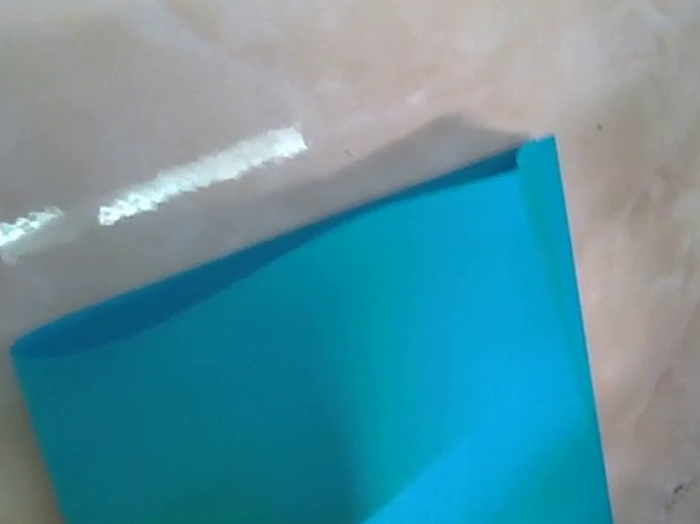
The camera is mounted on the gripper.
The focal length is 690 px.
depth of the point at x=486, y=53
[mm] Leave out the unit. 110
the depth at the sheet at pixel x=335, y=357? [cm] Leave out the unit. 9.6
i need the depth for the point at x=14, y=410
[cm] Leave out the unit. 7.2
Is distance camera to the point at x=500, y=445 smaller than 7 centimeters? No.
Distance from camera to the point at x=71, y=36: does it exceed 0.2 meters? No.
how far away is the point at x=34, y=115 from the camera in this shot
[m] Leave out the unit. 0.072
